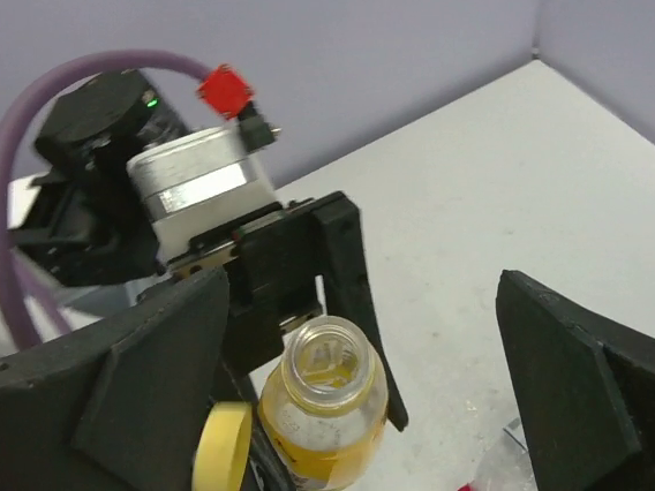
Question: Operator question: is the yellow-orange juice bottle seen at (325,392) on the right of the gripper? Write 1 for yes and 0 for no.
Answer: 0

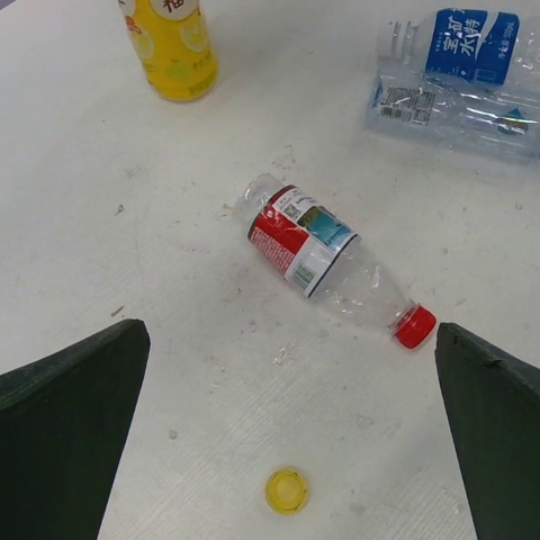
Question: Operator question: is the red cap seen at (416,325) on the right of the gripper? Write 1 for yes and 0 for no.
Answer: 1

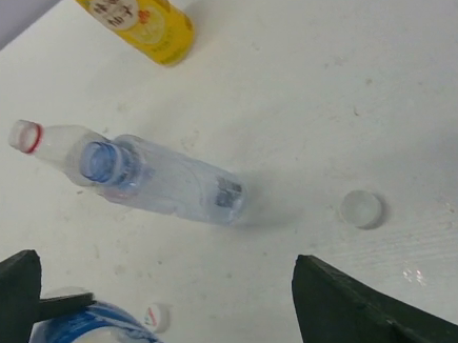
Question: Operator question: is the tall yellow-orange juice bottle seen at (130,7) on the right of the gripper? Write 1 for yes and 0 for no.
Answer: 0

